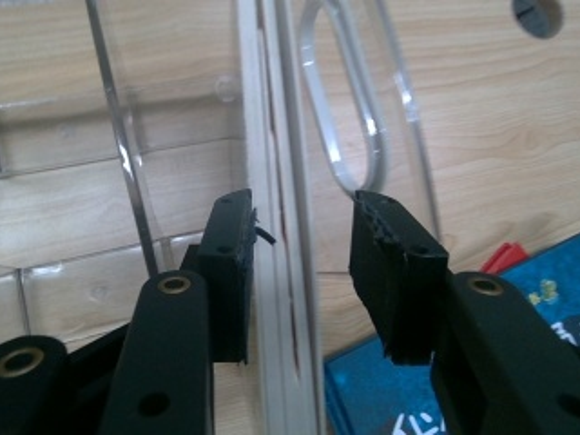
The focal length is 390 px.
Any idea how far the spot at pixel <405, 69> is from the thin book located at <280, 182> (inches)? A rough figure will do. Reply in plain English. Going straight from the spot at pixel <405, 69> to the thin book located at <280, 182> covers 9 in.
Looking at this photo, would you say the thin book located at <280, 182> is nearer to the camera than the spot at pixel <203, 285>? No.
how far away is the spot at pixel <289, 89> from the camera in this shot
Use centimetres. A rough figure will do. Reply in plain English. The camera is separated from the spot at pixel <289, 89> by 12 cm.
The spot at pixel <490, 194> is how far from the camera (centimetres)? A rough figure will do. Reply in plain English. The estimated depth of the spot at pixel <490, 194> from the camera is 30 cm.
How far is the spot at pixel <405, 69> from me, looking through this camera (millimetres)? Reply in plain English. In this image, the depth of the spot at pixel <405, 69> is roughly 289 mm.
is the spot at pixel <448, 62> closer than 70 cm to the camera Yes.
